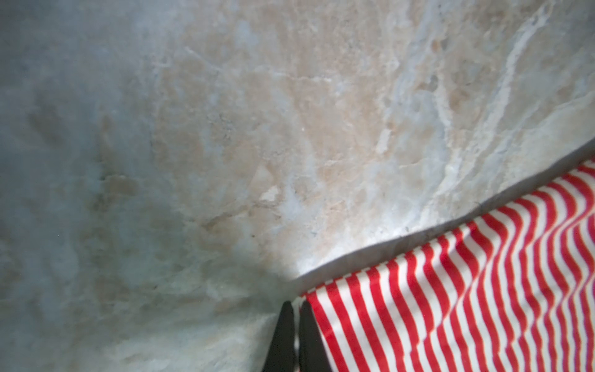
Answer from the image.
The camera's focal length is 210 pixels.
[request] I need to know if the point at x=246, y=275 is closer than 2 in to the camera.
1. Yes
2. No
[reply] 2.
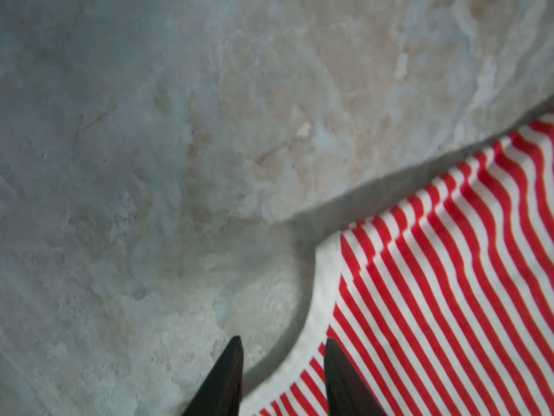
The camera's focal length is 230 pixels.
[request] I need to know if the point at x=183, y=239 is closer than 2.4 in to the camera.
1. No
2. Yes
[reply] 1.
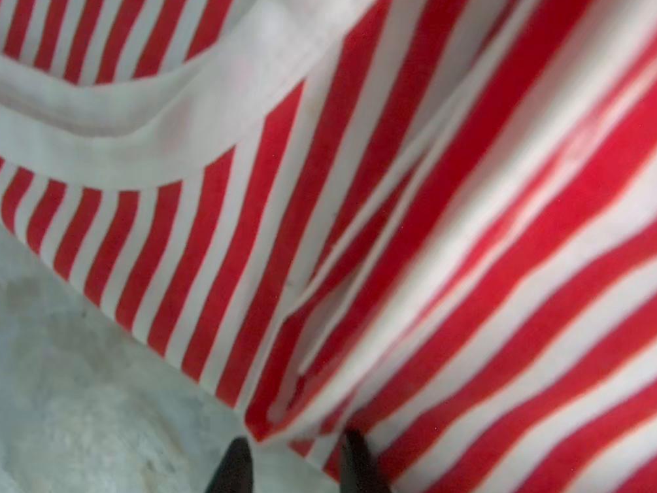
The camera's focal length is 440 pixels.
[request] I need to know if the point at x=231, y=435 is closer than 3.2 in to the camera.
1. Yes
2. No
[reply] 2.
